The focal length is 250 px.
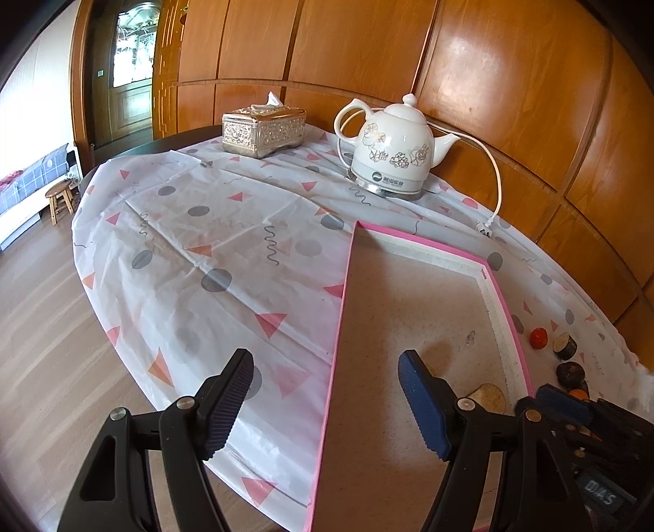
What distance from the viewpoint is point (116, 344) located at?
173 mm

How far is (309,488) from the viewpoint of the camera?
0.13m

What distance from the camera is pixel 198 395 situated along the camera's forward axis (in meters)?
0.07

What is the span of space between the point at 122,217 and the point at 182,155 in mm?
251

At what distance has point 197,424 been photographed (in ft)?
0.21

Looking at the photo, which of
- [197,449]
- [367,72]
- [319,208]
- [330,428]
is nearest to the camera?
[197,449]

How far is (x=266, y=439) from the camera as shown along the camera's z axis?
0.14m

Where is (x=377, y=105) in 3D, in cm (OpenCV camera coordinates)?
(12.4, -42.3, 47.5)

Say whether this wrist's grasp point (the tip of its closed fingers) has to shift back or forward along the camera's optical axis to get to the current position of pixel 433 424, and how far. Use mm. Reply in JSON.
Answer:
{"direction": "back", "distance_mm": 61}

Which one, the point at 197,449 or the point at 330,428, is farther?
the point at 330,428

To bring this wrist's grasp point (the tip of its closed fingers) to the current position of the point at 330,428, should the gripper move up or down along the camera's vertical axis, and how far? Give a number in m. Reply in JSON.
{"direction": "down", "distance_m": 0.061}

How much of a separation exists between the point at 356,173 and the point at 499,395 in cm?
41.6

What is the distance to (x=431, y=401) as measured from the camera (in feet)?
0.25

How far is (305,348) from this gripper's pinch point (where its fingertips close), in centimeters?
6.4

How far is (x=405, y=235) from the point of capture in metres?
0.28

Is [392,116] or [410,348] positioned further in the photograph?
[392,116]

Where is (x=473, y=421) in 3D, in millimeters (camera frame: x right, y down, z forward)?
(47, 43, 60)

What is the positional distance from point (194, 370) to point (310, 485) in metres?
0.12

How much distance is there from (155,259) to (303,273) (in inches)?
6.37

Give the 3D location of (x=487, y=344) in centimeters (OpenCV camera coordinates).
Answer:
(17.2, 6.3, 22.2)

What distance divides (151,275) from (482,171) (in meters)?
0.60

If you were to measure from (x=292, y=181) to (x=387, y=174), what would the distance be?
0.16 m

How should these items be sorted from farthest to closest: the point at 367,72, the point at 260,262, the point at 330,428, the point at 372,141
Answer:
1. the point at 367,72
2. the point at 372,141
3. the point at 260,262
4. the point at 330,428

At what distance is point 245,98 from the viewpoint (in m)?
0.65

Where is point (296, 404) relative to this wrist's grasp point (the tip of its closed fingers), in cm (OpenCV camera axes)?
(-1.9, 4.8, 2.9)

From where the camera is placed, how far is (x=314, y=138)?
574 mm

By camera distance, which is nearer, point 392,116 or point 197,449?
point 197,449
